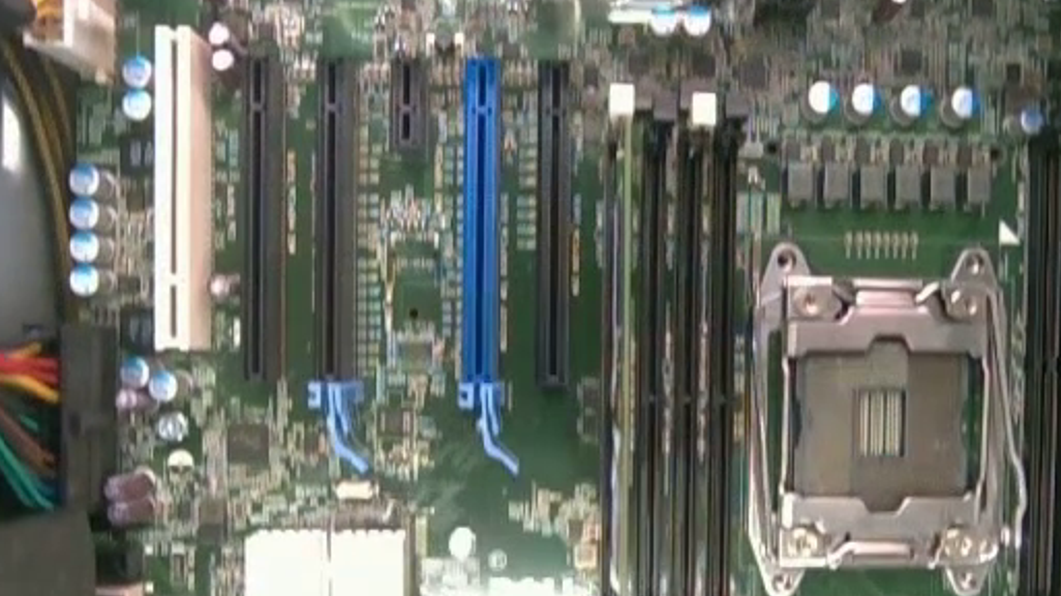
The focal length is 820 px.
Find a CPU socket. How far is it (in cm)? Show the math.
Pixel: (882, 433)
Opposite edges: (886, 280), (886, 568)
Size in pixels = 568 - 280 = 288 px
Physical size ≈ 8.3 cm
Depth = focal length · physical size / size in pixels = 820 · 8.3 / 288 = 23.6 cm
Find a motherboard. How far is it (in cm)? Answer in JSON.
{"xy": [693, 251], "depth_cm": 23.4}
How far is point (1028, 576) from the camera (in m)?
0.237
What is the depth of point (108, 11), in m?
0.223
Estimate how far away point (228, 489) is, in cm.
23.3
